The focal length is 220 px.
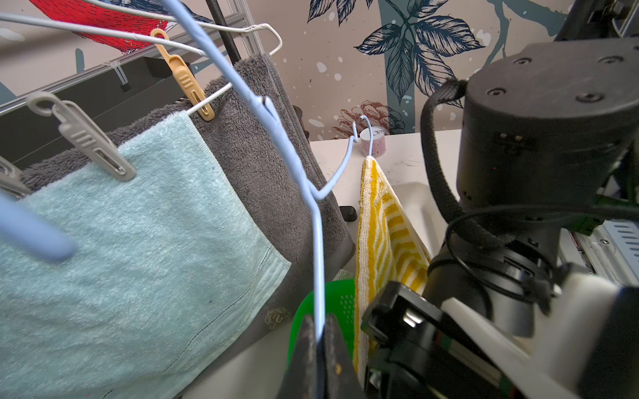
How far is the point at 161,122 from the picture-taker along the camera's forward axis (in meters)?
0.184

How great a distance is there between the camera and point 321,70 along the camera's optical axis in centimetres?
74.8

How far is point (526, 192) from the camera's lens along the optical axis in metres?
0.102

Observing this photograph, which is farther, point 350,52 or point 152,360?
point 350,52

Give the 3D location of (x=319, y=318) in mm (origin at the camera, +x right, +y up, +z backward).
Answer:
(0, -44, -85)

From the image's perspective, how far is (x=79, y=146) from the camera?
14.4 cm

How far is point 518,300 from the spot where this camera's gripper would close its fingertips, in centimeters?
9.6

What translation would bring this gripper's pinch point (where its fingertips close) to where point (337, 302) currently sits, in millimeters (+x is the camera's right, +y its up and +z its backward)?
(30, -107, -257)

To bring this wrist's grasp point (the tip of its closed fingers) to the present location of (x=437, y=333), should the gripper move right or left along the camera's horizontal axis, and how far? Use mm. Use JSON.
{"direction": "right", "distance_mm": 50}

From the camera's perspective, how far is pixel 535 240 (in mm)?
119

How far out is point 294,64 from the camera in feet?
2.497

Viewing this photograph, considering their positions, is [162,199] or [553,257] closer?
[553,257]

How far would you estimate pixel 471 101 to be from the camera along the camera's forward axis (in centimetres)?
10.4

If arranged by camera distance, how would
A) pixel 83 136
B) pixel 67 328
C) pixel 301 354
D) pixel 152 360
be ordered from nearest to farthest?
pixel 301 354 → pixel 83 136 → pixel 67 328 → pixel 152 360

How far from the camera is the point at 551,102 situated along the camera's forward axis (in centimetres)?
8.6

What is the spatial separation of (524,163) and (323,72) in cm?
75.7

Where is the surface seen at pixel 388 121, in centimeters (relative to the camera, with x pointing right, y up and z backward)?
(25.1, 24.7, -80.7)

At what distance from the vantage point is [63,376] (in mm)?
211

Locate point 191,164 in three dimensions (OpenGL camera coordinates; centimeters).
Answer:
(-11.6, 2.6, -20.5)

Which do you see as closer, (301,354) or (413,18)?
(301,354)

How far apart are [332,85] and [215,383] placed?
2.614ft

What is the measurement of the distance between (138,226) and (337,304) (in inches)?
11.00

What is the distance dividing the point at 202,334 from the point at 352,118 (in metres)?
0.756

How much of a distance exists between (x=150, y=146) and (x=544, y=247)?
0.889ft

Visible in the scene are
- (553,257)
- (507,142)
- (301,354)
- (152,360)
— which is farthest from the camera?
(152,360)

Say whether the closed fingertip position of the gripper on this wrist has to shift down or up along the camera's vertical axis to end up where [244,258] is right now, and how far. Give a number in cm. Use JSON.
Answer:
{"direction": "down", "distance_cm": 2.2}

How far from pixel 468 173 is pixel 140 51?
1.973 ft
